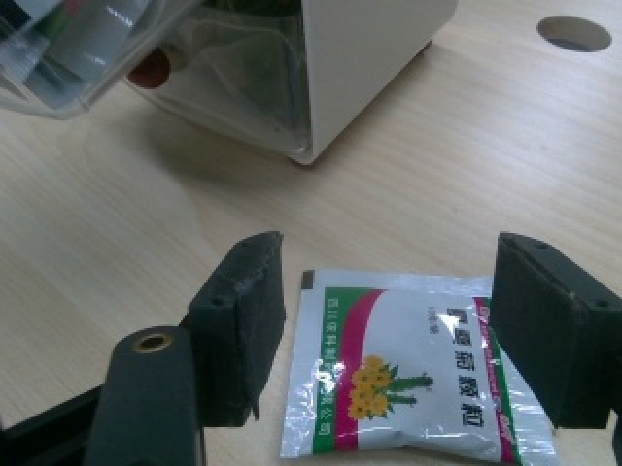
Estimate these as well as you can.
**Question:** Say the depth of the flat sachet at pixel (413, 377). Use a full sentence.
**Answer:** The flat sachet at pixel (413, 377) is at a depth of 13.4 cm.

**Question:** I want the one farther from the camera, the spot at (549, 286) or the spot at (30, 160). Use a full sentence.
**Answer:** Of the spot at (549, 286) and the spot at (30, 160), the one with the larger depth is the spot at (30, 160).

**Question:** What's the camera's distance to the spot at (177, 317)? Use a full sentence.
**Answer:** Measured from the camera, the spot at (177, 317) is 16.5 cm away.

**Question:** Camera-wise, the spot at (315, 70) or the spot at (0, 230), which is closer? Use a full sentence.
**Answer:** Between the spot at (315, 70) and the spot at (0, 230), the one that comes first in depth is the spot at (315, 70).

**Question:** Kindly provide the distance between the spot at (416, 323) and the flat sachet at pixel (413, 377). Use a full sentence.
**Answer:** The direct distance between the spot at (416, 323) and the flat sachet at pixel (413, 377) works out to 2.0 cm.

